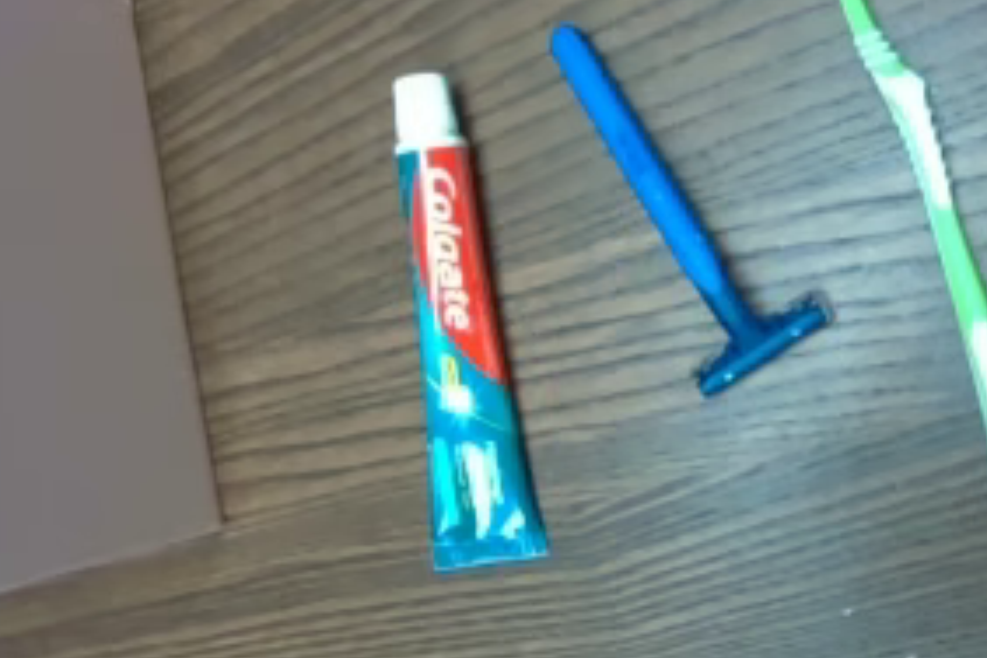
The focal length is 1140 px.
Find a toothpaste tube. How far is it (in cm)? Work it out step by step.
Pixel: (460, 316)
Endpoints: (404, 79), (492, 564)
Apparent size = √((492 − 404)² + (564 − 79)²) = 493 px
True size ≈ 14.5 cm
Depth = focal length × true size ÷ apparent size = 1140 × 14.5 ÷ 493 = 33.5 cm
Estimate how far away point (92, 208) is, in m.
0.351
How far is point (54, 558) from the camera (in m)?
0.308
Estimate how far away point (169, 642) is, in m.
0.391
